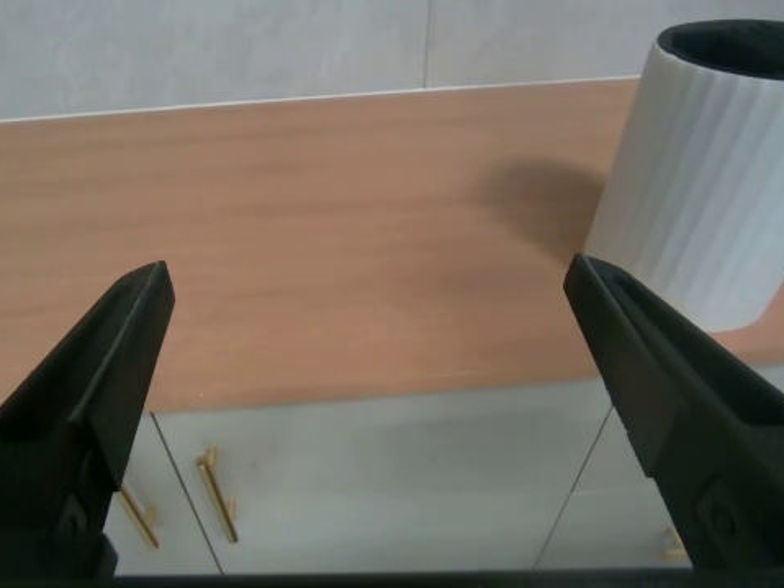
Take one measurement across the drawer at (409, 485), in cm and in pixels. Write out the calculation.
Physical size ≈ 38.4 cm
Edges: (193, 503), (577, 472)
Size in pixels = √((577 − 193)² + (503 − 472)²) = 385 px
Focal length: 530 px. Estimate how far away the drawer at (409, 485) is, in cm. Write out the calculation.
Distance from the camera = focal length × physical size ÷ size in pixels = 530 × 38.4 ÷ 385 = 52.9 cm
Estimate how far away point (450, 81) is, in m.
0.854
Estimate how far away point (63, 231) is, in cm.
57.3
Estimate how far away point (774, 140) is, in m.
0.322
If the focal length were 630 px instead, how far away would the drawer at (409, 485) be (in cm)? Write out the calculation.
Distance from the camera = focal length × physical size ÷ size in pixels = 630 × 38.4 ÷ 385 = 62.8 cm
